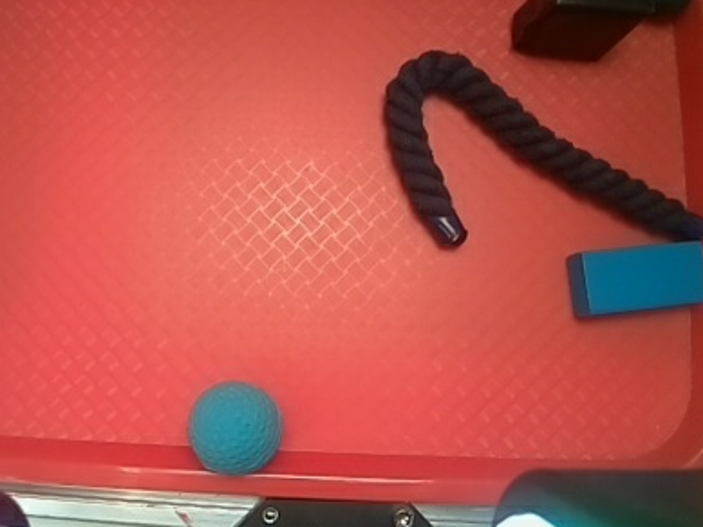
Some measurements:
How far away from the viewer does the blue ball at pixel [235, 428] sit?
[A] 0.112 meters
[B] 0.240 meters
B
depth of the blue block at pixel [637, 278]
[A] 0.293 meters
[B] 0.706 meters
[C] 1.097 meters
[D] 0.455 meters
A
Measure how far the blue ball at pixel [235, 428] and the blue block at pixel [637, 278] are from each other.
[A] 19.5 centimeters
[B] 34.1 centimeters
A
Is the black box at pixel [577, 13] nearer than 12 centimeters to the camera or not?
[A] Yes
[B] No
B
